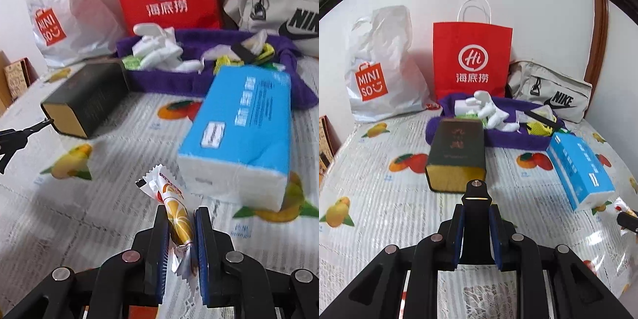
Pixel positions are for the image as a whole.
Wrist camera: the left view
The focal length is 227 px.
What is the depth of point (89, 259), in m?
0.178
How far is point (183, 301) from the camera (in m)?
0.146
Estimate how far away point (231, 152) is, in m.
0.165
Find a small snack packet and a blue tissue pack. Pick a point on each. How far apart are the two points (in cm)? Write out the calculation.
Small snack packet: at (176, 218), depth: about 10.8 cm
Blue tissue pack: at (244, 129), depth: about 17.7 cm
Gap across the image: about 7.3 cm
Depth gap = 17.7 - 10.8 = 6.9 cm
Total distance = sqrt(gap across the image^2 + depth gap^2) = sqrt(7.3^2 + 6.9^2) = 10.0 cm
